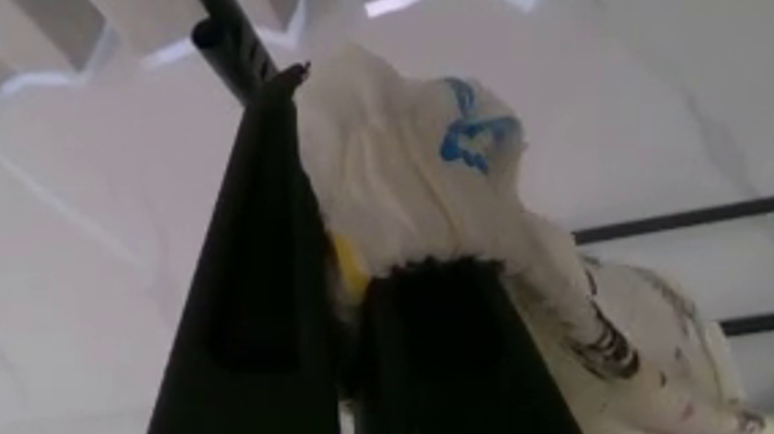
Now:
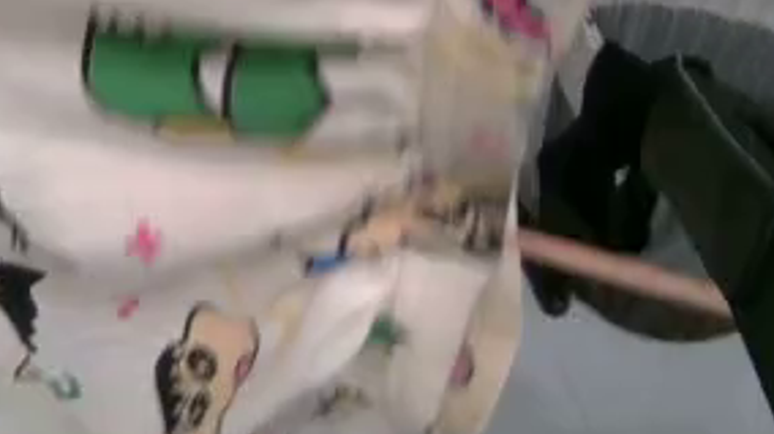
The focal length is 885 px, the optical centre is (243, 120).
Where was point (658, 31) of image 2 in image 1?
out of view
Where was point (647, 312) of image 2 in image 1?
out of view
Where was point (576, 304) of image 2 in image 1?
out of view
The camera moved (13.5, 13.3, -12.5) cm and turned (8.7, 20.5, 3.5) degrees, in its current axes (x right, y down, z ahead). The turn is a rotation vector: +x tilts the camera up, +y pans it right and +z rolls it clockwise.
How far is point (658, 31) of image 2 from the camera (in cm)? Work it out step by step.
Match in image 1: out of view, so can't triangulate
Depth: about 117.0 cm
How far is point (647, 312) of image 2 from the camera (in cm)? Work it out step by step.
Match in image 1: out of view, so can't triangulate
Depth: about 113.4 cm
